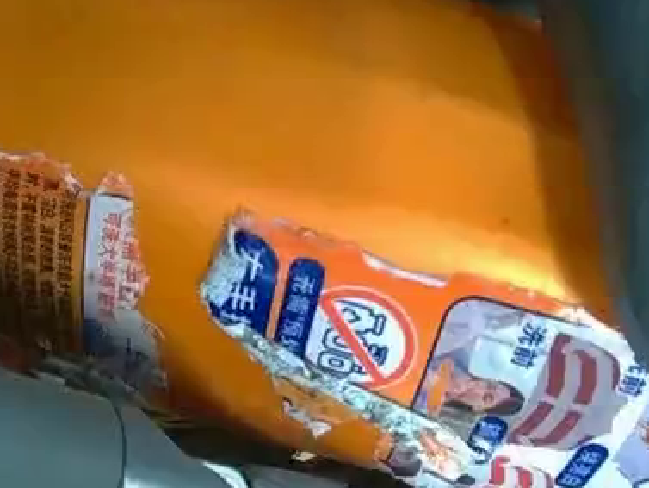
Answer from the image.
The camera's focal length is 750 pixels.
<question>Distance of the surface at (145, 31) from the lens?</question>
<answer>90 millimetres</answer>
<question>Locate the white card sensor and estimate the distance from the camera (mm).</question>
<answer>The camera can't see the white card sensor from here.</answer>
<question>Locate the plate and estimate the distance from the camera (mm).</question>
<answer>The camera can't see the plate from here.</answer>
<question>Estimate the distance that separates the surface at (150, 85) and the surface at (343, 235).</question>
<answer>29 millimetres</answer>
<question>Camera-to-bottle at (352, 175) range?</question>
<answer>85 millimetres</answer>
